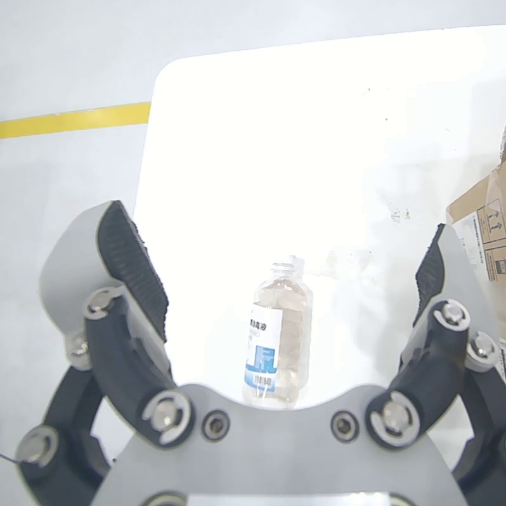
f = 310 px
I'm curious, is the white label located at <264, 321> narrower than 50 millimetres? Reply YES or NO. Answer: YES.
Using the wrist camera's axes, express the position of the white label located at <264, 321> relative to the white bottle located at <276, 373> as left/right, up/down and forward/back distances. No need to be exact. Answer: 14 millimetres to the left, 54 millimetres up and 14 millimetres forward.
